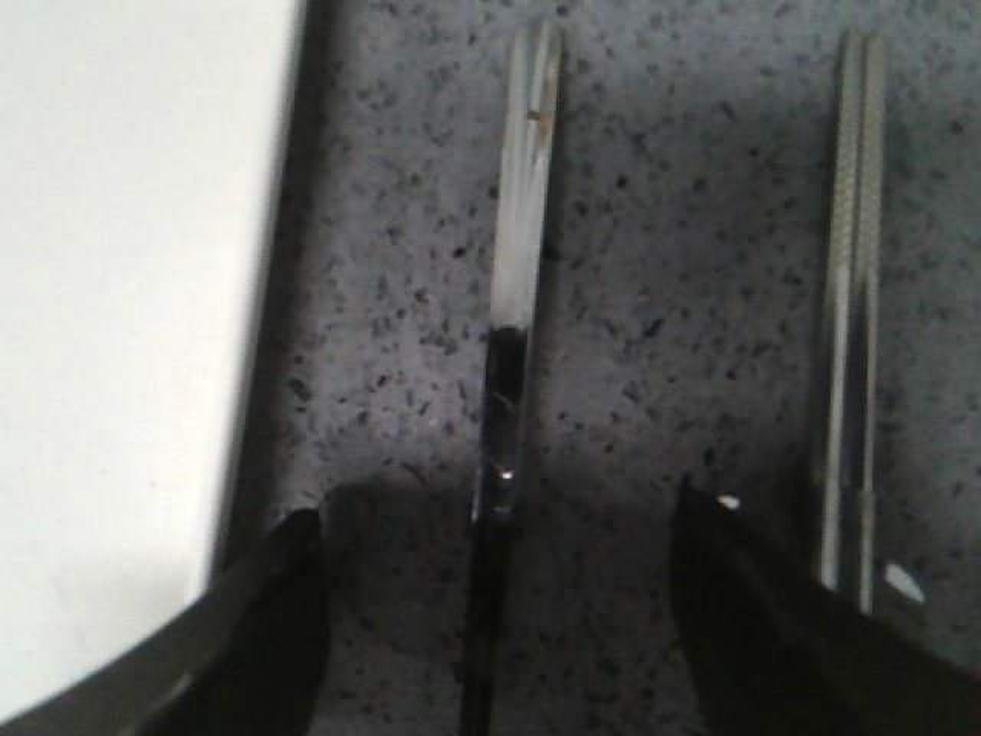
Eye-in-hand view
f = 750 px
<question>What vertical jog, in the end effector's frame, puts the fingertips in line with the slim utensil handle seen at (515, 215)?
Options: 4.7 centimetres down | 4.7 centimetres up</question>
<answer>4.7 centimetres up</answer>
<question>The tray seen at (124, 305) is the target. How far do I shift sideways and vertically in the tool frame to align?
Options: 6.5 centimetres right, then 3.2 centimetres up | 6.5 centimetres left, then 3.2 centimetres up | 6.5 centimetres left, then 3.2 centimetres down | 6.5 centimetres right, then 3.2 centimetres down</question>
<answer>6.5 centimetres left, then 3.2 centimetres up</answer>
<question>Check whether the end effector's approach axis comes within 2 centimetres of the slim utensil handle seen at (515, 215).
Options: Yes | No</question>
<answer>No</answer>
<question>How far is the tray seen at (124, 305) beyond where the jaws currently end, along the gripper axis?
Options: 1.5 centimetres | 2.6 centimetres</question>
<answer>2.6 centimetres</answer>
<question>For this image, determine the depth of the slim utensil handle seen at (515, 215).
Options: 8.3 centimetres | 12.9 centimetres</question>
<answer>12.9 centimetres</answer>
